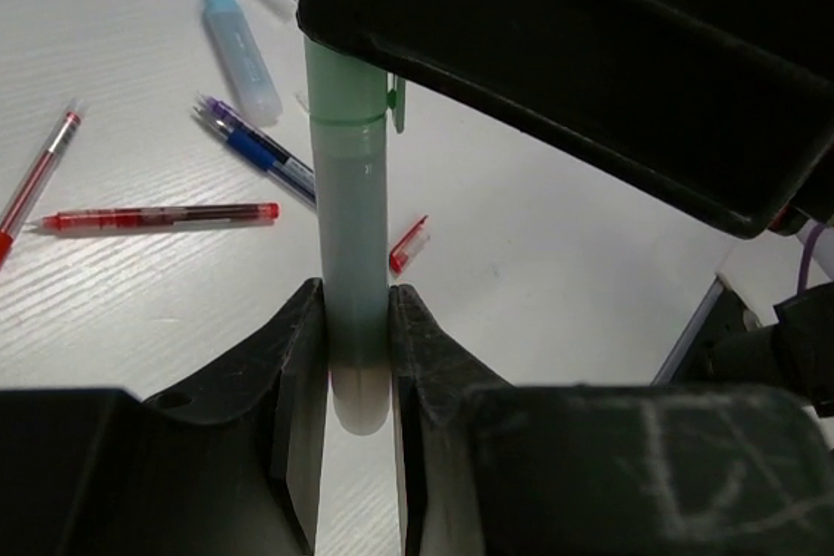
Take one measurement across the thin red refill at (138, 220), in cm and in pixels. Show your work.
Physical size ≈ 12.0 cm
Edges: (30, 226), (278, 213)
Size in pixels = √((278 - 30)² + (226 - 213)²) = 248 px
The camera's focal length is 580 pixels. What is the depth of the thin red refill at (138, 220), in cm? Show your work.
Distance from the camera = focal length × physical size / size in pixels = 580 × 12.0 / 248 = 28.1 cm
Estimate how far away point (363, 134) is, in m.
0.103
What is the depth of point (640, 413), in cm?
3.4
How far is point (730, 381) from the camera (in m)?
0.437
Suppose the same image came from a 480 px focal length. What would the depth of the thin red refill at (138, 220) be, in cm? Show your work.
Distance from the camera = focal length × physical size / size in pixels = 480 × 12.0 / 248 = 23.2 cm
